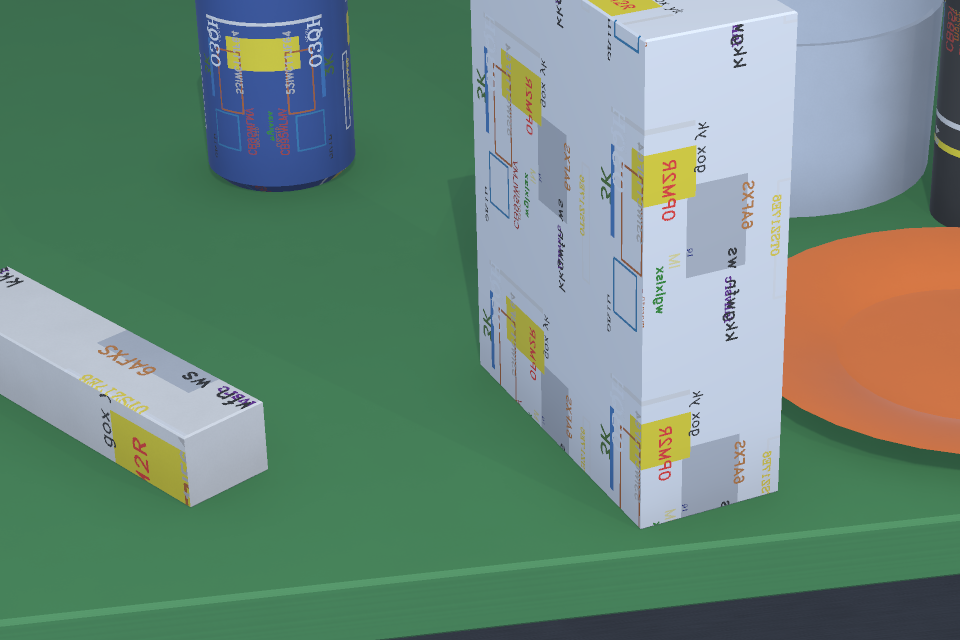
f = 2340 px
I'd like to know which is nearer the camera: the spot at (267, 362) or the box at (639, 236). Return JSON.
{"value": "box at (639, 236)"}
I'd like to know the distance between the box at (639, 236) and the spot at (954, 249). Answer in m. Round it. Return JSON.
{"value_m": 0.30}
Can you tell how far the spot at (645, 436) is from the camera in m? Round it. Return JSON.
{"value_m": 0.93}
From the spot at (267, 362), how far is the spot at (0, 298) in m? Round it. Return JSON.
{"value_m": 0.13}
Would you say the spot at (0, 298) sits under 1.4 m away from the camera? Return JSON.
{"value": true}
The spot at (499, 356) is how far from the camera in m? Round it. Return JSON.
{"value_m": 1.05}
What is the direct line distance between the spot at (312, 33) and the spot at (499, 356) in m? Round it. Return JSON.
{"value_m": 0.25}
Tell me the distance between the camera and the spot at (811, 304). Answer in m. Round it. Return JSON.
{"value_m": 1.10}
